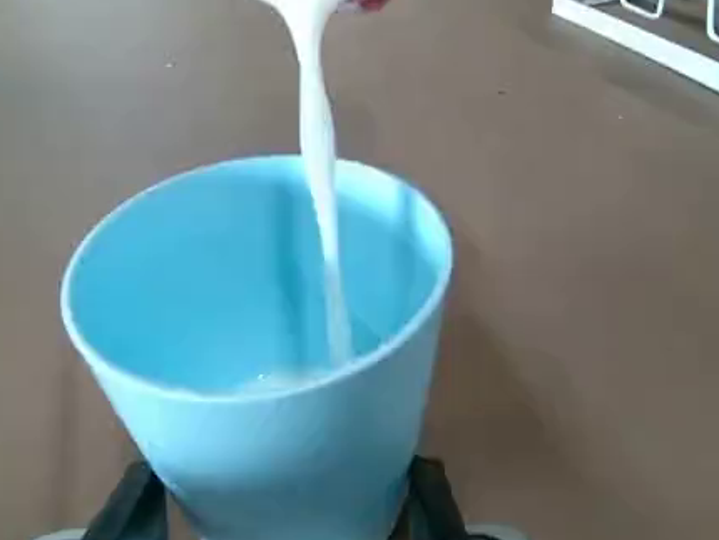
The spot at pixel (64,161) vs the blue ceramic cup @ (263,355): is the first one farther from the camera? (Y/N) Y
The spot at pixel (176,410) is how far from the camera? 10.2 centimeters
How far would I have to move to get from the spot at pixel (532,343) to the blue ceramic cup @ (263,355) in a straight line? 9.4 centimeters
